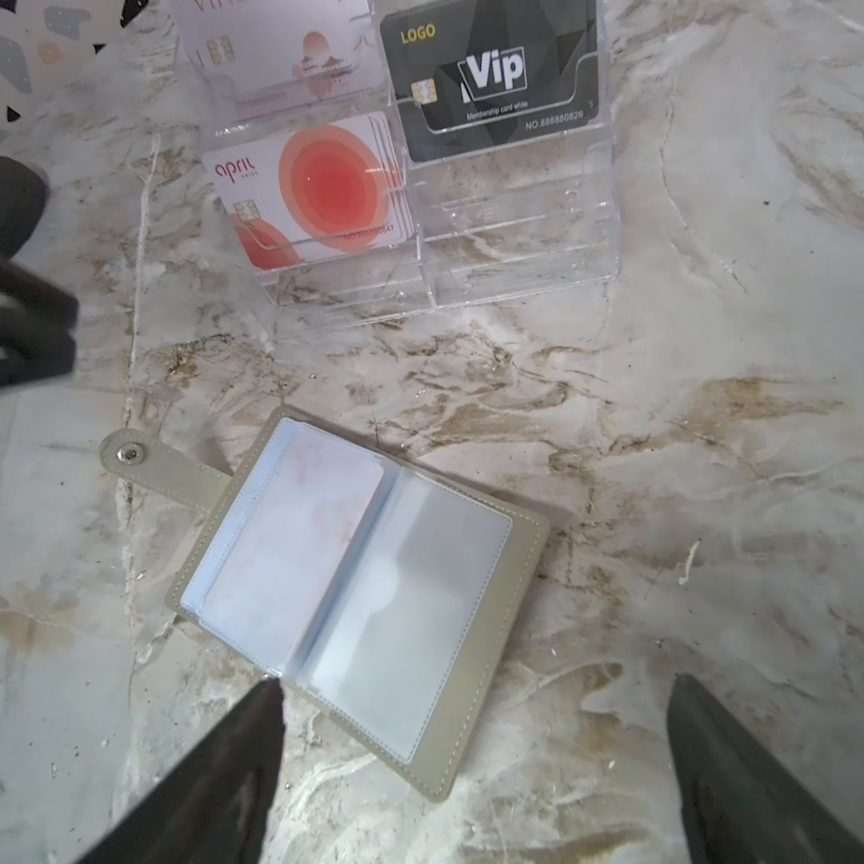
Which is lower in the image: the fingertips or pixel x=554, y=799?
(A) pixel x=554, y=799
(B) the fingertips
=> (A)
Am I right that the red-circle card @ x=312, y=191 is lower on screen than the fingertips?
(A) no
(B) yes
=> (A)
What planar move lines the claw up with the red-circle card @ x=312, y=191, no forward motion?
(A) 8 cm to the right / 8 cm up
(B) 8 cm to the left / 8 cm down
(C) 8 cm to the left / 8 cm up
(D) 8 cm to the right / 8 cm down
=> (C)
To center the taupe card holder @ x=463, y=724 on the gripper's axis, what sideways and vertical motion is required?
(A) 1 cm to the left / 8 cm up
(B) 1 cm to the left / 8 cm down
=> (B)
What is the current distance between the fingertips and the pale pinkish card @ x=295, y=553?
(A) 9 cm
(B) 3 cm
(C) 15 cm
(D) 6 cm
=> (C)
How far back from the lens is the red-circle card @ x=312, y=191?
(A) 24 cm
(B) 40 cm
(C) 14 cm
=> (A)
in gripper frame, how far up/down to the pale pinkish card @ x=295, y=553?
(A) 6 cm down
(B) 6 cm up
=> (A)
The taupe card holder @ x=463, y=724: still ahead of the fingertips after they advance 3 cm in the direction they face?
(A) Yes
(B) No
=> (A)
